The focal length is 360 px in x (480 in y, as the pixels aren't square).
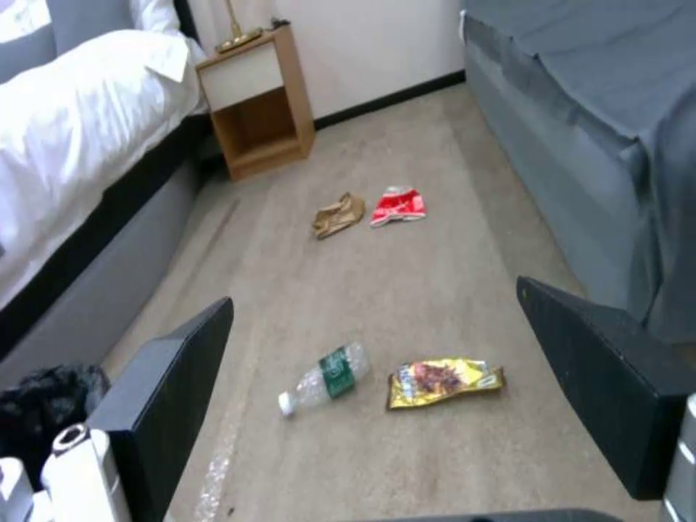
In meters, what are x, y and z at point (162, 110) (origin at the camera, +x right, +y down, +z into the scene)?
(-0.704, -0.419, 1.354)

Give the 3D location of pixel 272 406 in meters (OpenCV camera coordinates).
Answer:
(-0.154, 0.230, 0.734)

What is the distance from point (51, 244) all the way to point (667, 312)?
1.240 meters

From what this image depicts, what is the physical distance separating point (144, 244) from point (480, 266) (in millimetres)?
1085

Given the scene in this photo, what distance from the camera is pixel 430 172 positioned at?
4.085 feet

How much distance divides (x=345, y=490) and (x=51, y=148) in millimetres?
961

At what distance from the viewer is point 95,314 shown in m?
1.012

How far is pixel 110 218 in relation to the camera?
113.4 centimetres

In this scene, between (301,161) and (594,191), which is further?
(301,161)

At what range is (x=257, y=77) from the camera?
158.5 centimetres

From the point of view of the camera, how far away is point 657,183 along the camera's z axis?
16.16 inches

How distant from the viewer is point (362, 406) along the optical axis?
0.669 m

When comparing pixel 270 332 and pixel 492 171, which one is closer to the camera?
pixel 270 332

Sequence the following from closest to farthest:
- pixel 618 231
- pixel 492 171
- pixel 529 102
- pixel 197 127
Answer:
pixel 618 231
pixel 529 102
pixel 492 171
pixel 197 127

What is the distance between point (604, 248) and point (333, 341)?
1.729 feet

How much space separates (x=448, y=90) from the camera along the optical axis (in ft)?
5.946

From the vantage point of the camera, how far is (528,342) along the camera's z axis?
0.655 m

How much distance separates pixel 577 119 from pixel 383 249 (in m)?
0.536

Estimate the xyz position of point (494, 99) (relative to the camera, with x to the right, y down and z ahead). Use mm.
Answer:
(460, -368, 1109)

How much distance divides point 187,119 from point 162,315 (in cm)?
80.8

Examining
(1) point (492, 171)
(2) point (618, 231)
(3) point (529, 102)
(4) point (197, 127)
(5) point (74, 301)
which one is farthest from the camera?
(4) point (197, 127)

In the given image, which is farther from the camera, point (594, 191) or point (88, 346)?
point (88, 346)

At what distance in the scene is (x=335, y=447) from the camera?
62.7 centimetres
